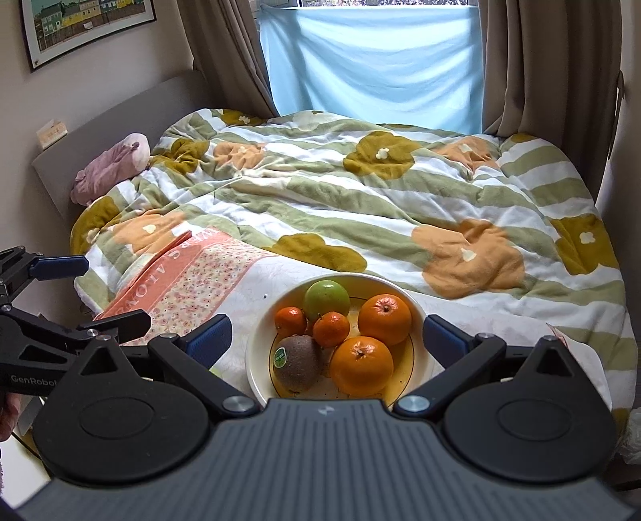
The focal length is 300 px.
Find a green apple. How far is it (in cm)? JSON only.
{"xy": [325, 295], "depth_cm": 32.3}
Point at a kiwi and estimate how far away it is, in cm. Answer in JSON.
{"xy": [297, 359], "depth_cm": 27.8}
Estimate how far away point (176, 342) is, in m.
0.091
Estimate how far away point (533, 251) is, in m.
0.581
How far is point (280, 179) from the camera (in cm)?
95.0
